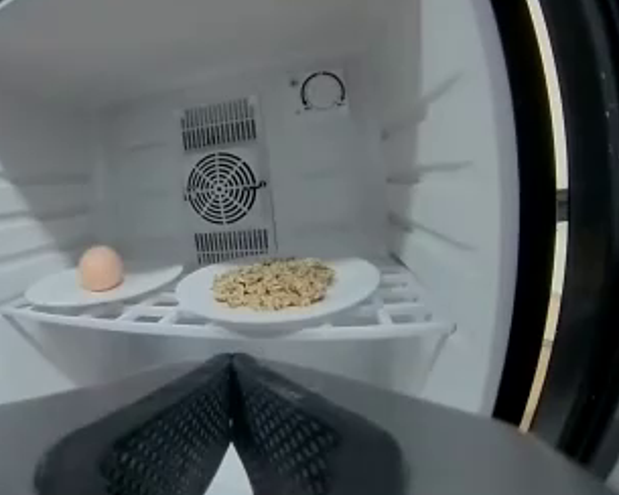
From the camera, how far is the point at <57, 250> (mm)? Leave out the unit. 263
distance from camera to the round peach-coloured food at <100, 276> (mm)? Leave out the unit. 229
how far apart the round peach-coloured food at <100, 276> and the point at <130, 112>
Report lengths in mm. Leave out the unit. 214
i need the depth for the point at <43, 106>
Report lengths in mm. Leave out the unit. 225
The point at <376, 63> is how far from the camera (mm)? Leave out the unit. 251
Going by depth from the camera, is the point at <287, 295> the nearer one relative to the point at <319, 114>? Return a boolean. True
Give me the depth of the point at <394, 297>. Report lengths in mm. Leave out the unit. 220
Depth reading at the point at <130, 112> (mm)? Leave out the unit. 308
